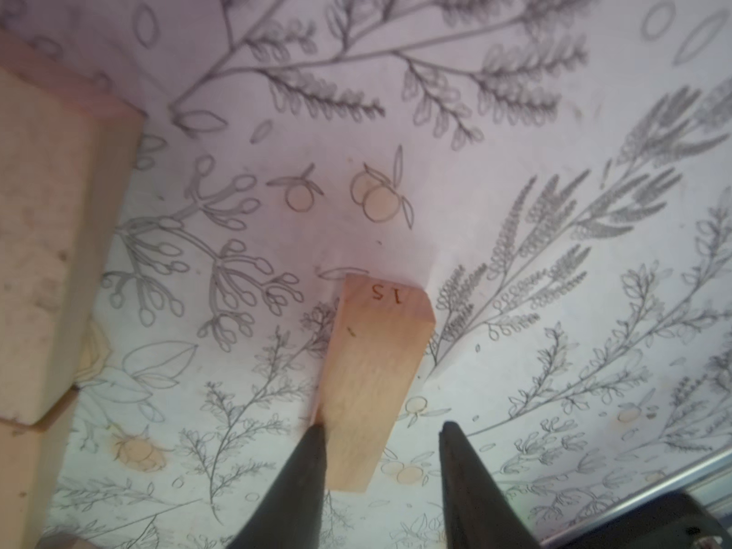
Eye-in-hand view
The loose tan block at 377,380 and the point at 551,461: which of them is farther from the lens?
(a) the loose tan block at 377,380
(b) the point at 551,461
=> (b)
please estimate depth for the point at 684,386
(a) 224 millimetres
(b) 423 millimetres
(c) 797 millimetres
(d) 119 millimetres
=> (d)
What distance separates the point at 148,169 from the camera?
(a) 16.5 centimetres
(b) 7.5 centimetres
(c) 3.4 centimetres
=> (b)
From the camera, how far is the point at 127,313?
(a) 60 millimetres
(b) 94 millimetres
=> (b)
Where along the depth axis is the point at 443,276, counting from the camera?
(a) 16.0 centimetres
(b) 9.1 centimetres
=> (b)
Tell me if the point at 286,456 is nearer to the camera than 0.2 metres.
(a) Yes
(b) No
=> (a)
